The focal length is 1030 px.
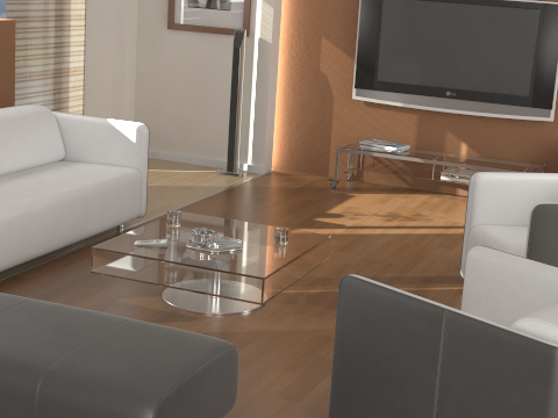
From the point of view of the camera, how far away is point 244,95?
8.42 m

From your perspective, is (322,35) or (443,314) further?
(322,35)

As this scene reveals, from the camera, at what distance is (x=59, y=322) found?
3.78 m

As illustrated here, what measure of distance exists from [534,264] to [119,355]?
1.54 m

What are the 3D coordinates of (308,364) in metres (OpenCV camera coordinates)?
(0.13, 0.67, 4.47)

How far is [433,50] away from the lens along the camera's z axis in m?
7.92

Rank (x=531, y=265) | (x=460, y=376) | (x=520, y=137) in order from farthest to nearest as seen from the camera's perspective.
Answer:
(x=520, y=137) > (x=531, y=265) > (x=460, y=376)

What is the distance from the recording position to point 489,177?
5522mm

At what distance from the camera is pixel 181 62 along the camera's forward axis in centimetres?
858

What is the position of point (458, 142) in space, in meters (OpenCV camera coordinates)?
(1.41, -0.53, 8.07)

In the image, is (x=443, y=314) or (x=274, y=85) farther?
(x=274, y=85)

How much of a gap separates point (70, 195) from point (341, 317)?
2615 millimetres

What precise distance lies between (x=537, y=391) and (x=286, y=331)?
2.00m

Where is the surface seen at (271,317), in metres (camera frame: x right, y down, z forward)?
(-0.04, 0.53, 5.03)

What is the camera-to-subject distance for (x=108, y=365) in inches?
135

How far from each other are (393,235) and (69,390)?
3733 millimetres

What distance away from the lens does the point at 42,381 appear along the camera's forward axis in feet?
11.1

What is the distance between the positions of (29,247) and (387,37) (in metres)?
3.71

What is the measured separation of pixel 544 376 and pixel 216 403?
122 centimetres

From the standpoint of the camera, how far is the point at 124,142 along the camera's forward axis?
255 inches

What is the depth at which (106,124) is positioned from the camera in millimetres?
6498

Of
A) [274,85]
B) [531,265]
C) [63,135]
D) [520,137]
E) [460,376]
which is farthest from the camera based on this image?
[274,85]

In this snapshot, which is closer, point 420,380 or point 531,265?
point 420,380
